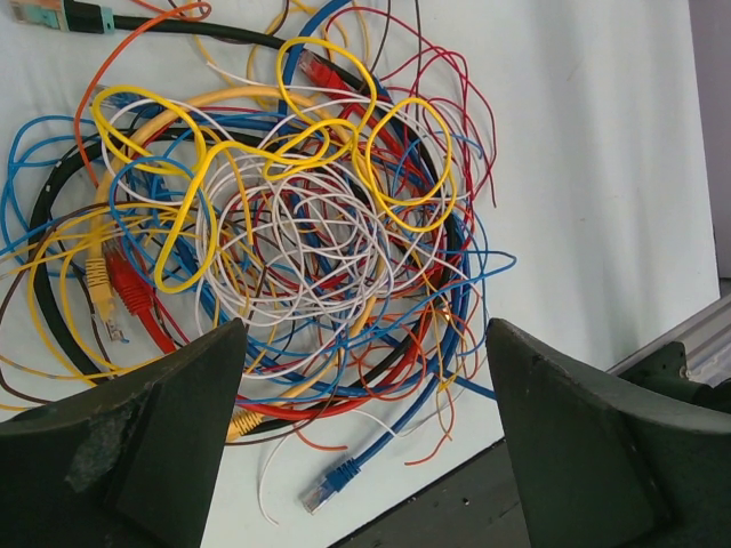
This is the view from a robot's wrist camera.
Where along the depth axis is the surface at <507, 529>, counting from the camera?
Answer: 39.0 cm.
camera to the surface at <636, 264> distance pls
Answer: 49.2 cm.
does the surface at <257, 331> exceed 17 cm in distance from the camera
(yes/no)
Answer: Yes.
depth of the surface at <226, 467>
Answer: 27.2 cm.
